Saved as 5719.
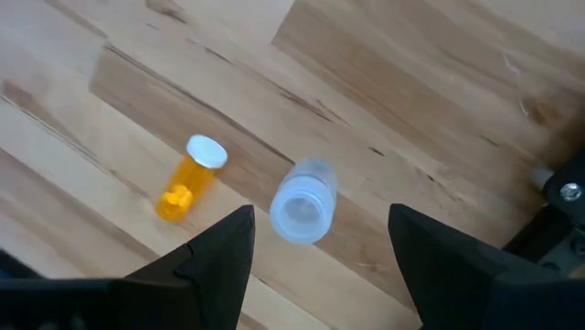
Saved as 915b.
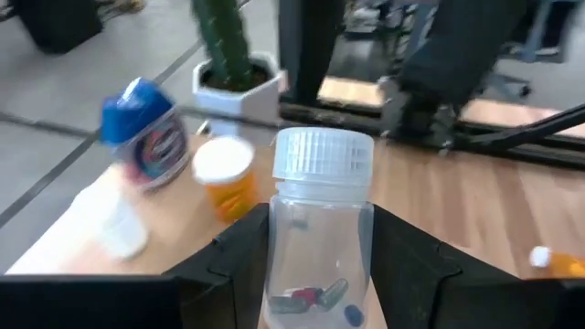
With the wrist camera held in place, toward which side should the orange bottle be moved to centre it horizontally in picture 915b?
left
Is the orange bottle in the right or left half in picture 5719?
left
